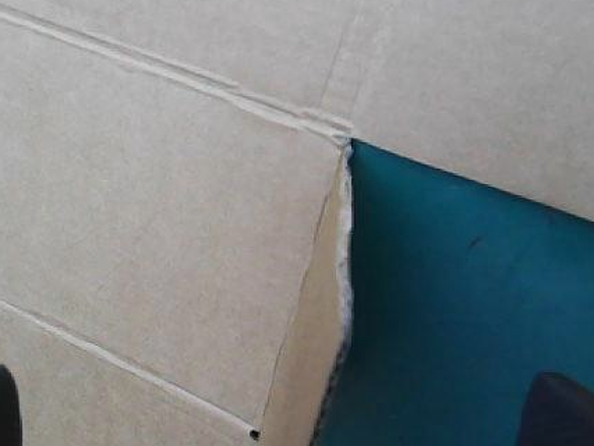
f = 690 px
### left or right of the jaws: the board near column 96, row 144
Left

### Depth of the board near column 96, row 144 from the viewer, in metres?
0.216 meters

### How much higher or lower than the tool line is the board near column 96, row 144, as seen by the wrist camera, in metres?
Up by 0.024 meters

